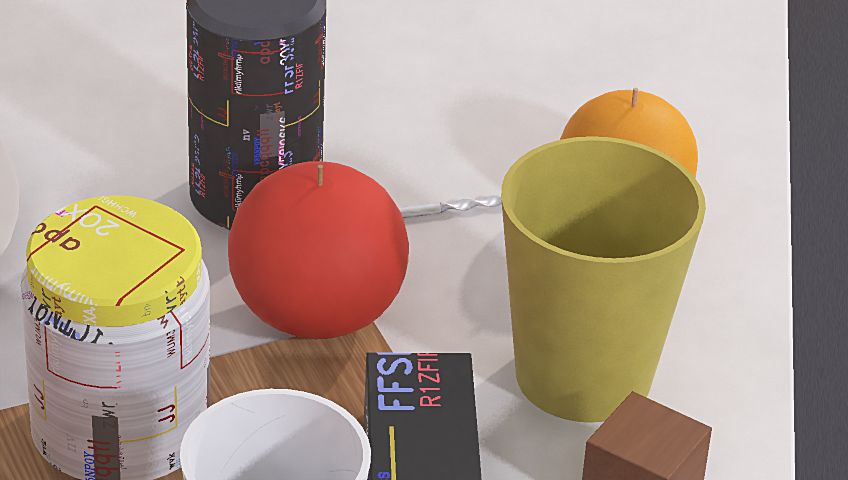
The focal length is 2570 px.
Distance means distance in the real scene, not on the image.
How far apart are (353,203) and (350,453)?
7.00 inches

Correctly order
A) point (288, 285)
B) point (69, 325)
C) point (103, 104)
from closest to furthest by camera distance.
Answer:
point (69, 325), point (288, 285), point (103, 104)

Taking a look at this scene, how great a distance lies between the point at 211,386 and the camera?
1174 millimetres

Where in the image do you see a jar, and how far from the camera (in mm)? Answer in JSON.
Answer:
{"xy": [115, 337], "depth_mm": 1063}

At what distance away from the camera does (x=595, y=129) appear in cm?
124.7

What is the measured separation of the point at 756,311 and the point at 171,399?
11.97 inches

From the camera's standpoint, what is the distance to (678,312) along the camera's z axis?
1233 millimetres

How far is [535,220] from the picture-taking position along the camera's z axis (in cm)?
117.0

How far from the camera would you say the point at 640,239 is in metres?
1.18

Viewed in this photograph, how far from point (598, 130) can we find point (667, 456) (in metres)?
0.21

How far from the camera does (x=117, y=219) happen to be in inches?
43.11

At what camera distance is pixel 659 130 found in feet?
4.09

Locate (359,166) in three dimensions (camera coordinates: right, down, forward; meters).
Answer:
(-0.033, -0.037, 1.311)

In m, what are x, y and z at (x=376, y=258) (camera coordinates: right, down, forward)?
(-0.021, 0.008, 1.161)

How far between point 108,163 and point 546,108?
0.764 feet

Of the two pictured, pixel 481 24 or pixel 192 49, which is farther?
pixel 481 24

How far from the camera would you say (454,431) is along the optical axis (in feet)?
3.62

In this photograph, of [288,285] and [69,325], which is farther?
[288,285]
